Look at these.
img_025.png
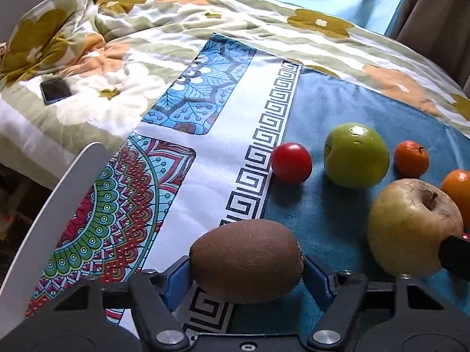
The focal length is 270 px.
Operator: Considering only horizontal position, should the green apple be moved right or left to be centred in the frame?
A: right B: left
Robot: B: left
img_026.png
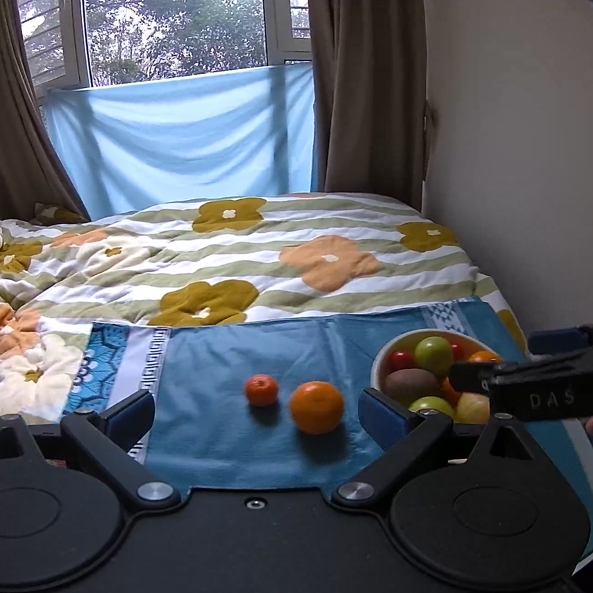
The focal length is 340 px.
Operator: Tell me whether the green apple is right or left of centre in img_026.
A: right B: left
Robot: A: right
